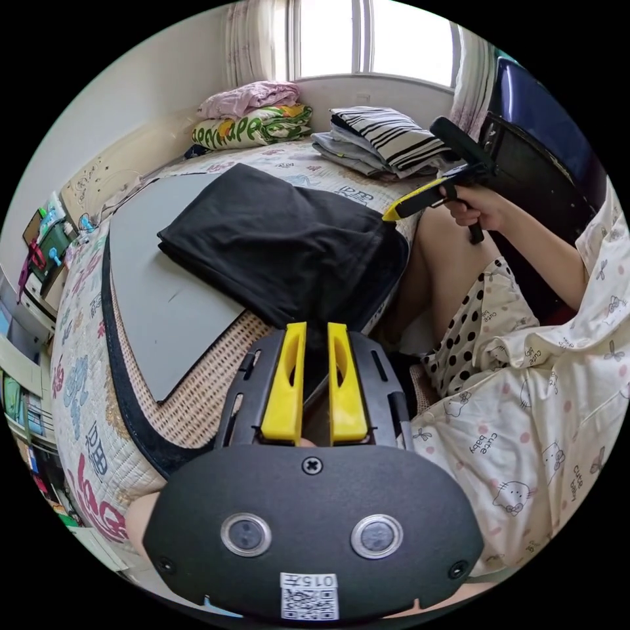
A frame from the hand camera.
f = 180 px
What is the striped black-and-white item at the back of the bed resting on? A stack of folded fabric
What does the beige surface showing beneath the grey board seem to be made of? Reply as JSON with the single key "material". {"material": "woven material, like straw or rattan"}
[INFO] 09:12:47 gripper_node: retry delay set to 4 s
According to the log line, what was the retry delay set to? 4 s
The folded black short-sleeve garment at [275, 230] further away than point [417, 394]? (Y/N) N.
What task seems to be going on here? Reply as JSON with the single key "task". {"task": "folding a garment on a bed using hand-held grippers"}
